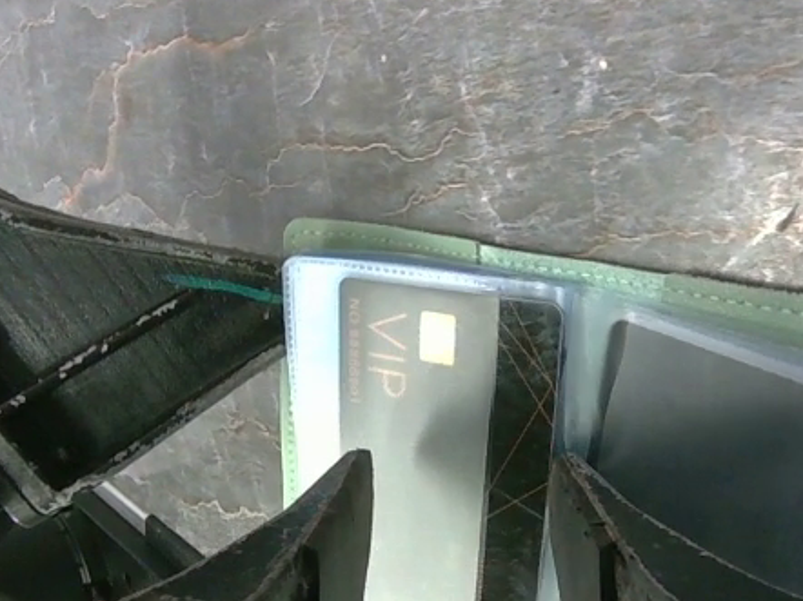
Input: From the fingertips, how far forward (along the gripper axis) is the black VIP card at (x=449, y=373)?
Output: about 1.8 centimeters
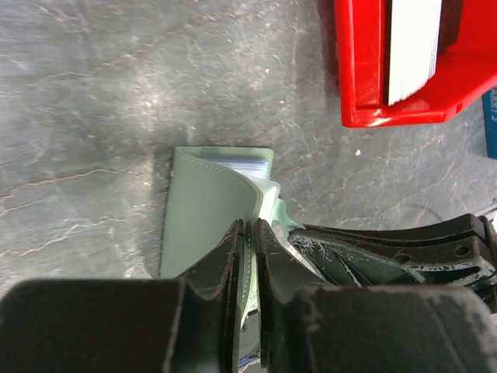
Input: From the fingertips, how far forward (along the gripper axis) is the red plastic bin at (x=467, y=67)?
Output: about 16.9 centimeters
